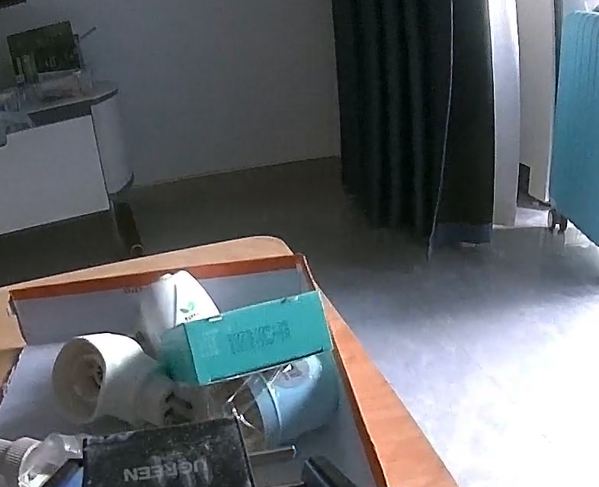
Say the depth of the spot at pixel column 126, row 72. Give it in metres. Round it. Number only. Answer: 1.5
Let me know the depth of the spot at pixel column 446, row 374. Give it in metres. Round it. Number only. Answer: 0.9
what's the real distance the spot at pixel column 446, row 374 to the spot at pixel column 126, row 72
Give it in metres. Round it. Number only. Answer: 1.2
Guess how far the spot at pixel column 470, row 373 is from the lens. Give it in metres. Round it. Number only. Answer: 0.9
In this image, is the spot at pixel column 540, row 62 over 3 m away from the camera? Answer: no
